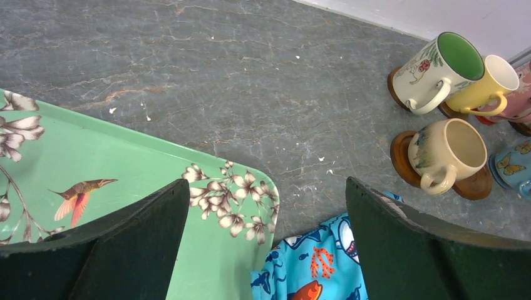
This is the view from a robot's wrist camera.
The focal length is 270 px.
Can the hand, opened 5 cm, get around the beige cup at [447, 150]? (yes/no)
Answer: No
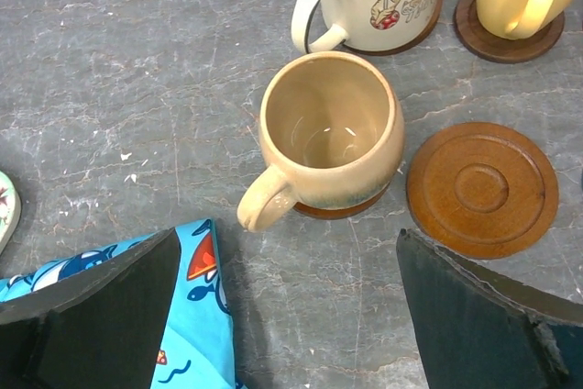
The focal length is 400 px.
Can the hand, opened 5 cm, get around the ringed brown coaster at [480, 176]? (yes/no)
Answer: No
